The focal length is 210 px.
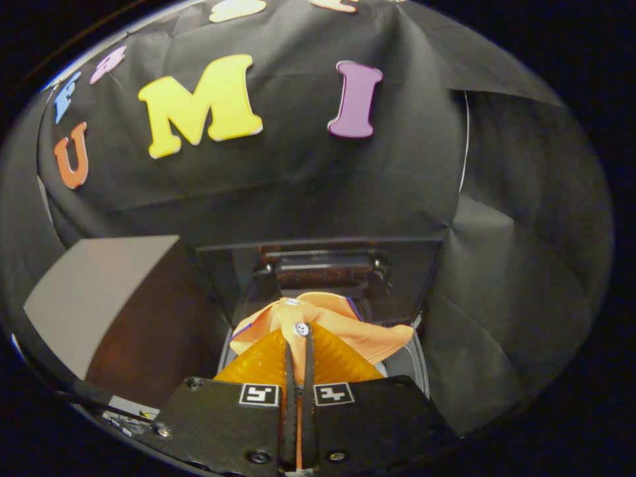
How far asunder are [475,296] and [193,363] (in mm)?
772

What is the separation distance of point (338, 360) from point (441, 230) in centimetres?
66.4

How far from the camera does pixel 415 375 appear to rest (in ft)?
0.875

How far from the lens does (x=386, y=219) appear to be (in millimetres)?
728

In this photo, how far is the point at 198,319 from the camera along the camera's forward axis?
0.331 metres

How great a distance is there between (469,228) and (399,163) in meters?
0.321

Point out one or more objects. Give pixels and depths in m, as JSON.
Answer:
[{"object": "machine", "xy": [223, 278], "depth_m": 0.288}, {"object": "small white button", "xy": [303, 328], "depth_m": 0.126}]

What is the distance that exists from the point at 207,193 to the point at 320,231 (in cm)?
41.0

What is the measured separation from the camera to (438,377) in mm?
583

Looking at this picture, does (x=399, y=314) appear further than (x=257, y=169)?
No

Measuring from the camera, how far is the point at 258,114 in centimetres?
45.5

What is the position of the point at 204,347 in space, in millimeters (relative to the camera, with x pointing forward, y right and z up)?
(321, -218, -246)

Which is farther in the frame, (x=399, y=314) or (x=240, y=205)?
(x=240, y=205)

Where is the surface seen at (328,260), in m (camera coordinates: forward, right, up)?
(0.276, 0.014, -0.032)

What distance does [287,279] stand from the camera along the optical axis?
0.291 metres

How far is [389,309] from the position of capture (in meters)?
0.342

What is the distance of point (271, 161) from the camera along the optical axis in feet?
1.846

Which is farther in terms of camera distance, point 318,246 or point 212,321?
point 212,321
